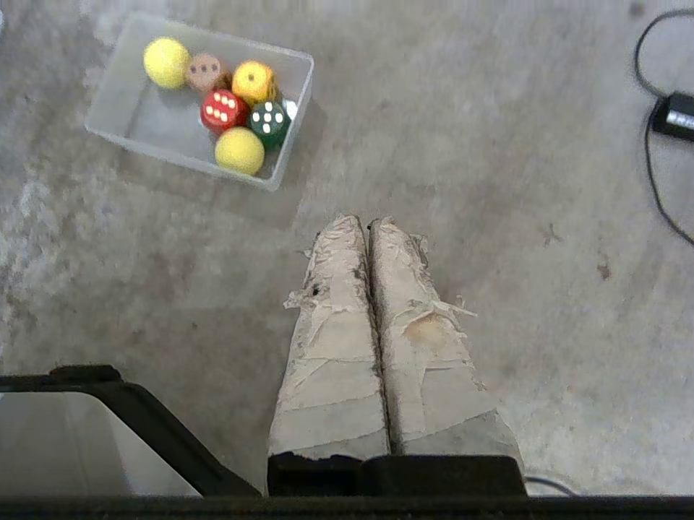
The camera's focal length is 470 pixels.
Question: If the camera had to face away from the red die at (220, 109), which way would it rotate, right or left?
Answer: right

Question: Seen through the back of a slide of this image, which side holds the ball, left or right?
Answer: right

